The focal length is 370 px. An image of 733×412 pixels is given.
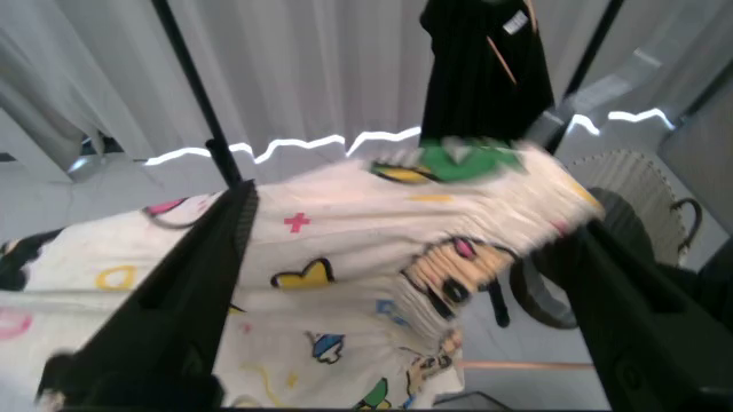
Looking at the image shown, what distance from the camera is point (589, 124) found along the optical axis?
1.793m

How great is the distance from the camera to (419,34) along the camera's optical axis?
4.455 feet

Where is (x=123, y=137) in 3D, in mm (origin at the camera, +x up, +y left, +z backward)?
(301, 1032, -1575)

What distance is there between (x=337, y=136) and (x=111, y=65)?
2.943 ft

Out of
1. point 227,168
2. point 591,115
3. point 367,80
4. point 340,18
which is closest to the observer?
point 227,168

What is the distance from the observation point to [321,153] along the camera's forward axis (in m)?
1.719

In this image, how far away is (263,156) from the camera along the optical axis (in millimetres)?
1712

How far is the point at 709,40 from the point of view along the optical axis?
1496 mm

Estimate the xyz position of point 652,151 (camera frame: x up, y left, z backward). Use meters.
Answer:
(0.263, -1.333, -1.709)

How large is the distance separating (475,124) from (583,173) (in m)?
0.568

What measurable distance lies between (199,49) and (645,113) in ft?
6.699

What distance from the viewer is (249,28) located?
1.292 metres

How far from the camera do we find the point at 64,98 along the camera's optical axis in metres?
1.415

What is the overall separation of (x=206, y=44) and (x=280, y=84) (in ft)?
1.000

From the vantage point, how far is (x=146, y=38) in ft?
4.150

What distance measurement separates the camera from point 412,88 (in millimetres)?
1577

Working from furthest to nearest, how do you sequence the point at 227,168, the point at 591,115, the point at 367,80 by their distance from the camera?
the point at 591,115, the point at 367,80, the point at 227,168

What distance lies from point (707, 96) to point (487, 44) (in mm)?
1579

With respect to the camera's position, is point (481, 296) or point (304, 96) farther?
point (304, 96)

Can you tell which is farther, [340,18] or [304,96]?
[304,96]

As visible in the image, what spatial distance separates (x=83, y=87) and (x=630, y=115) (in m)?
2.387

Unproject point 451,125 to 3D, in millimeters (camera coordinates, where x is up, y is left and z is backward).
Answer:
(182, -192, -819)

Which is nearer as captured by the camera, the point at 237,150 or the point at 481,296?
the point at 481,296
